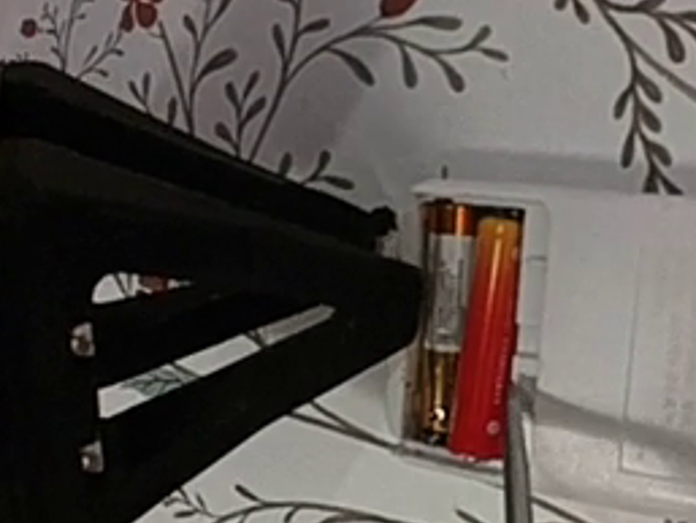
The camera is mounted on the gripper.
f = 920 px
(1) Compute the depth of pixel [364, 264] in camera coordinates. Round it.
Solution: roughly 16 cm
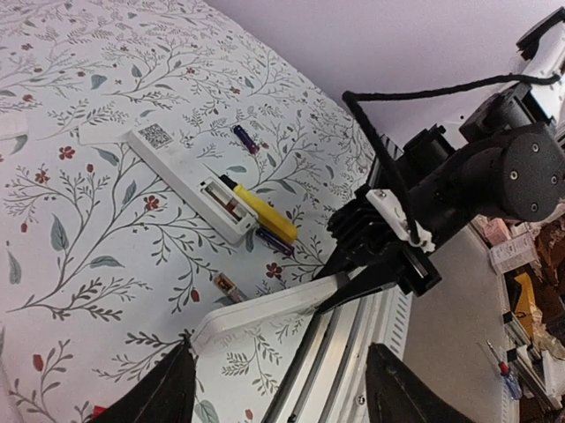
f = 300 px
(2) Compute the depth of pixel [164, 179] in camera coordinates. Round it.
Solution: roughly 27 cm
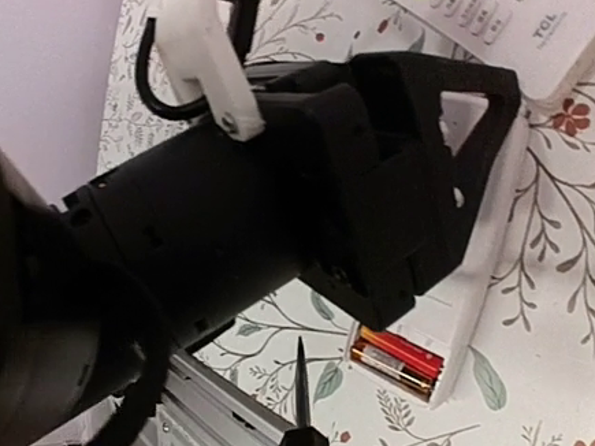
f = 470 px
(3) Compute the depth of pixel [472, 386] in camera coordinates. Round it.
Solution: roughly 18 cm
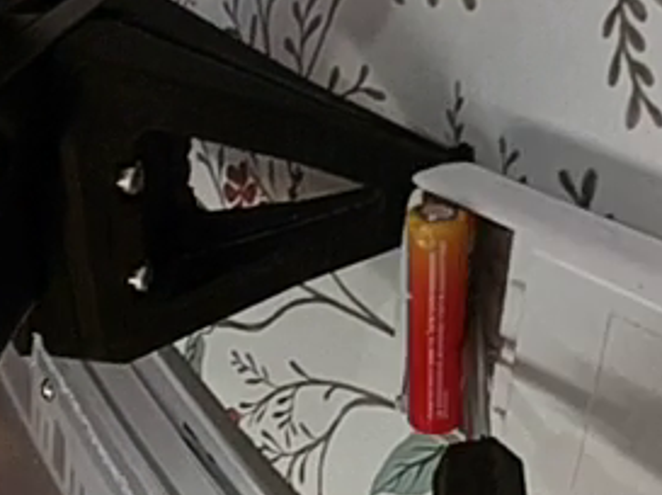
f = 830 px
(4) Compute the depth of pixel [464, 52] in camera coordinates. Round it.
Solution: roughly 17 cm
